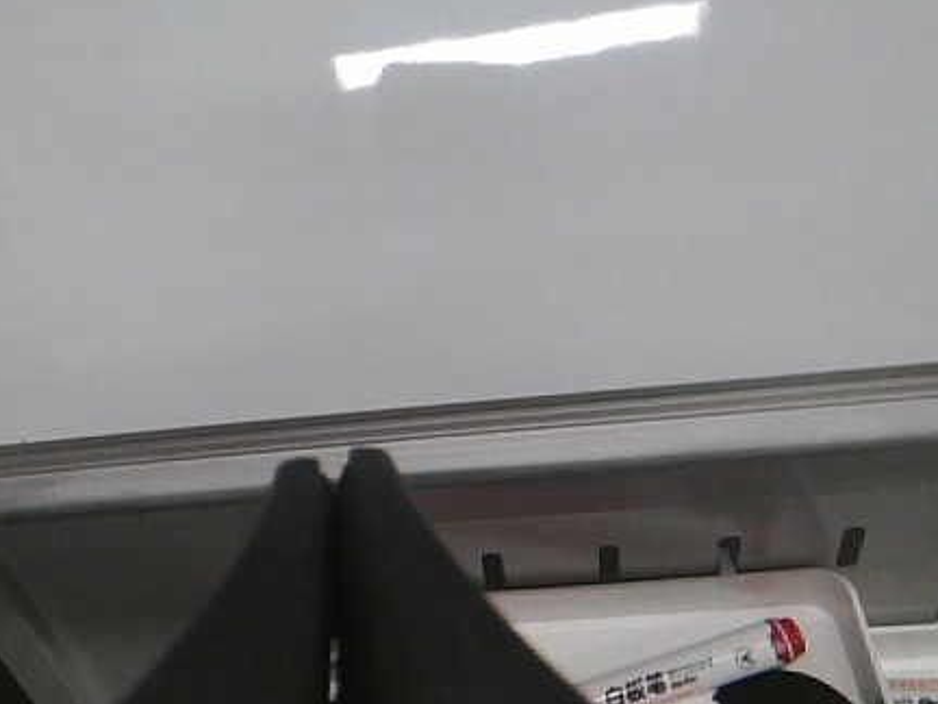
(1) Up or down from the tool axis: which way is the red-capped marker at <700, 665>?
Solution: down
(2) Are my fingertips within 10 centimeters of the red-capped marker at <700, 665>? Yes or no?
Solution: no
